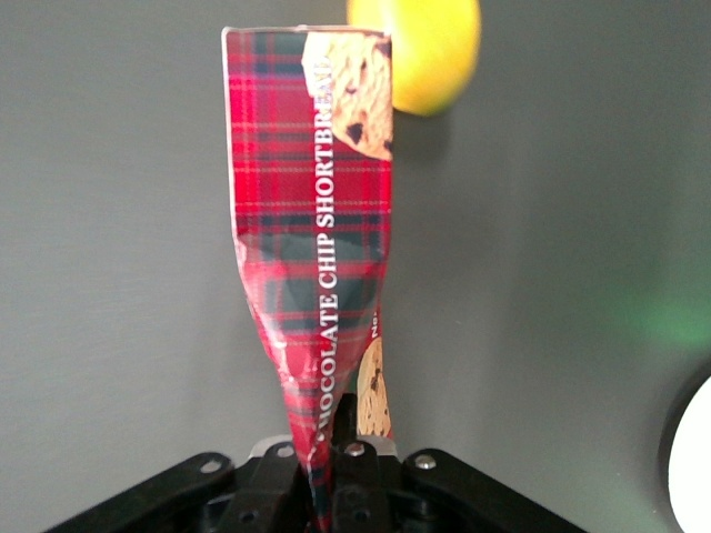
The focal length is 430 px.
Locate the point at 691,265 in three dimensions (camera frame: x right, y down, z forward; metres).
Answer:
(0.227, -0.004, 0.292)

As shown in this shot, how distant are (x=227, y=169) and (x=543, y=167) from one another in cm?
17.9

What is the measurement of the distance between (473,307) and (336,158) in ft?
0.588

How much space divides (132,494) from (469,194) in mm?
206

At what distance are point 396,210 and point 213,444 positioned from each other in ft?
0.479

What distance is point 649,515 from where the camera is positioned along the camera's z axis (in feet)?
0.981

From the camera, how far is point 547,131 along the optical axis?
0.825 feet

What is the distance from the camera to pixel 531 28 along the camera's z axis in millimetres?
240

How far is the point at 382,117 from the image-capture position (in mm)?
91

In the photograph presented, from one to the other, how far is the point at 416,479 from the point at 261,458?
0.041 m

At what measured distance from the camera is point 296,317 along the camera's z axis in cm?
9.5

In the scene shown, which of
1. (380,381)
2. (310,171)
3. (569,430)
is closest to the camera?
(310,171)

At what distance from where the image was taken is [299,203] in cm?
9.2

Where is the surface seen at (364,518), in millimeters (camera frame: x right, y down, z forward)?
(1, 48, 84)

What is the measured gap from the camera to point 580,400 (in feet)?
0.912

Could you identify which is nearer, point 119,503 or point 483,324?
point 119,503

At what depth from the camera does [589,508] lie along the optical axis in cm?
28.6

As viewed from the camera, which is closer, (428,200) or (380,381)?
(380,381)

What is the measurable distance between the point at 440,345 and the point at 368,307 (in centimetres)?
15.7

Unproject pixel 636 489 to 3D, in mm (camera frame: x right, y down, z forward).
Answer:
(191, 149, 295)

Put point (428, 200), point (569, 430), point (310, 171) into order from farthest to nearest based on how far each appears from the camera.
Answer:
point (569, 430) → point (428, 200) → point (310, 171)

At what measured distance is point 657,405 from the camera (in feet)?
0.968

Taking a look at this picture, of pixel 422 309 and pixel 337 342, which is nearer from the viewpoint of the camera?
pixel 337 342
